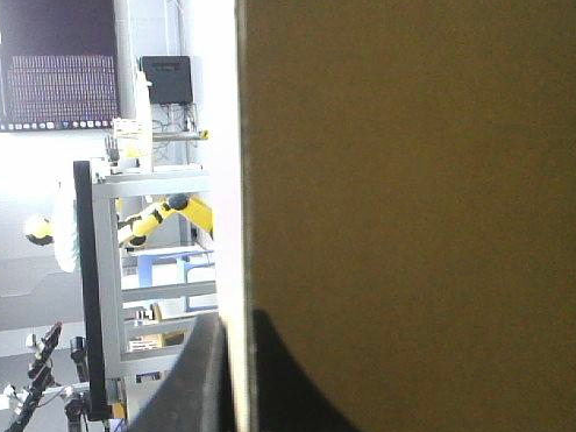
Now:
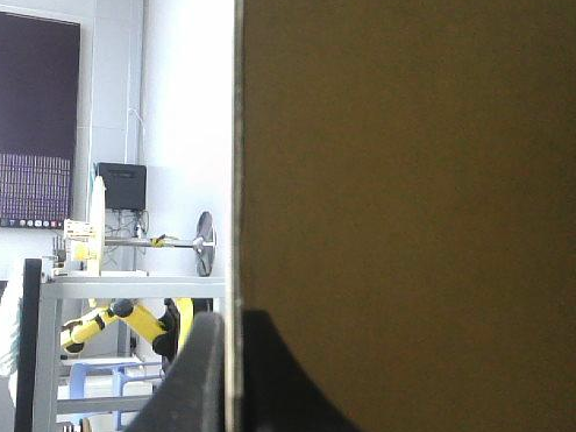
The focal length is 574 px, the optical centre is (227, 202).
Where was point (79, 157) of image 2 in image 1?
[121, 53]
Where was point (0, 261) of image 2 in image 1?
[60, 163]
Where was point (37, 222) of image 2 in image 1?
[90, 123]
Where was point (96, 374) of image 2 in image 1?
[161, 263]
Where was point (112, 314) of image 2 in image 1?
[168, 208]
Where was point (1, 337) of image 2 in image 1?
[63, 236]
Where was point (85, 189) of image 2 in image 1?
[130, 86]
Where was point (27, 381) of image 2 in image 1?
[90, 276]
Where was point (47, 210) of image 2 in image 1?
[97, 110]
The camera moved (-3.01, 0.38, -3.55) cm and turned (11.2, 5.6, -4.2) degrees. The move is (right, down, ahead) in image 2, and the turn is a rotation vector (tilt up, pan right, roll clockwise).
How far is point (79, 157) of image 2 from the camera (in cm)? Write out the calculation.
In image 1: (121, 53)
Lens distortion: small
Without the rotation = (121, 53) rotated by (-11.2, -5.6, 4.2) degrees = (73, 157)
Shift in x = 73 - 79 = -6 px, too small to triangulate
Depth by eye ≈ 476.5 cm
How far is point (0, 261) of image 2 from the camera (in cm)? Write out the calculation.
In image 1: (60, 163)
Lens distortion: small
Without the rotation = (60, 163) rotated by (-11.2, -5.6, 4.2) degrees = (-4, 261)
Shift in x = -4 - 0 = -4 px, too small to triangulate
Depth by eye ≈ 456.4 cm
